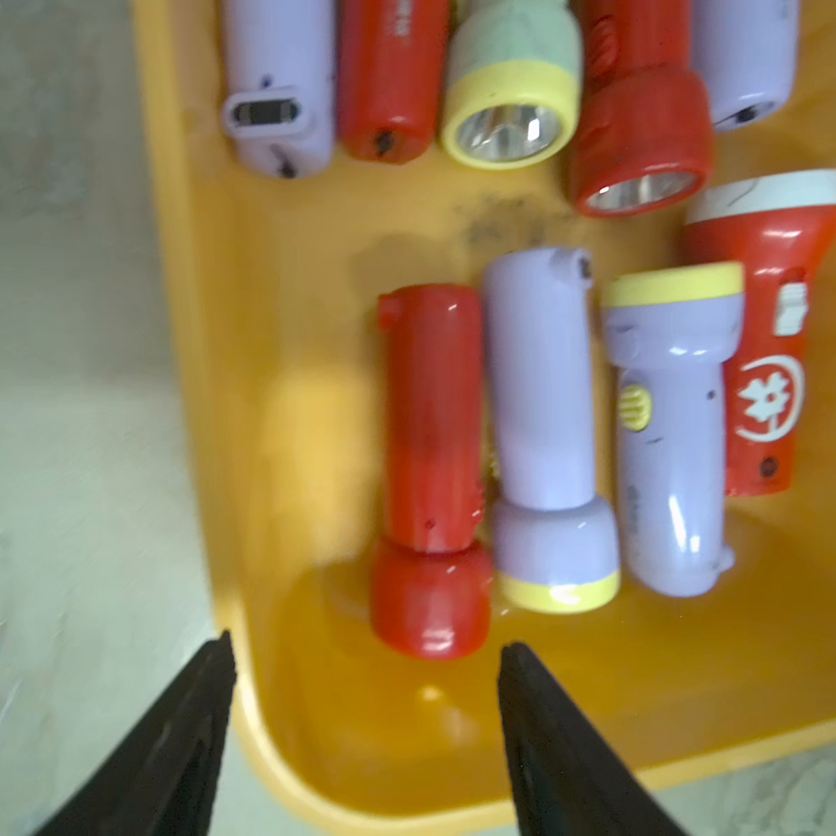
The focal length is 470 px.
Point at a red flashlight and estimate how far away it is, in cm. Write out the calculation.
Location: (430, 559)
Edges: (429, 657), (439, 284)
Apparent span = √((439 - 429)² + (657 - 284)²) = 373 px
Physical span ≈ 12.3 cm
Distance = focal length × physical span / apparent span = 470 × 12.3 / 373 = 15.5 cm
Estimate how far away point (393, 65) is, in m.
0.15
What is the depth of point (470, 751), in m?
0.16
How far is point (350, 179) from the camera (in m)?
0.18
